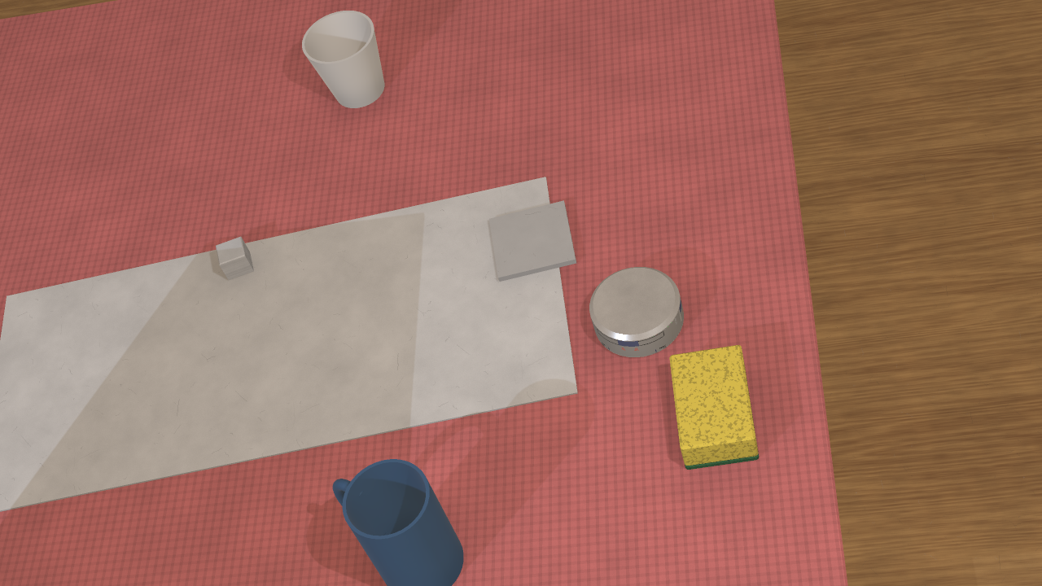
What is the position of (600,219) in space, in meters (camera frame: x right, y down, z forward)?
(0.079, -0.074, 1.514)

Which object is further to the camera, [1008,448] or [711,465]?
[1008,448]

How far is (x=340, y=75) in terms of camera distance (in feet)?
5.36

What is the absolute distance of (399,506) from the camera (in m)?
1.31

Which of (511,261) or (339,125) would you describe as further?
(339,125)

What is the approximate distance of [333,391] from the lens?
4.771 ft

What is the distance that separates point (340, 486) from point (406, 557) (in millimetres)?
86

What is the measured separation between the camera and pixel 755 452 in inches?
51.27

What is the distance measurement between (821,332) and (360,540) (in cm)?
103.2

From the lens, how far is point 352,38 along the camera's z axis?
5.526ft

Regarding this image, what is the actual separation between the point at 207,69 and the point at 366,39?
0.736 ft

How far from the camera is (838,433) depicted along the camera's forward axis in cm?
199.7

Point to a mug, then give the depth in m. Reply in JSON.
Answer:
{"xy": [391, 510], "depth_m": 1.309}

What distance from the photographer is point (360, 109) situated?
168.4cm

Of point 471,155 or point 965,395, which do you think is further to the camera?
point 965,395

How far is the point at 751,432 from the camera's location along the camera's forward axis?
1287 millimetres

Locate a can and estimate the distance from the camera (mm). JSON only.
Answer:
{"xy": [637, 312], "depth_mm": 1392}

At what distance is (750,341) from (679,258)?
0.403ft

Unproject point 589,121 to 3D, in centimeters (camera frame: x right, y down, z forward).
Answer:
(7.3, -18.1, 159.7)
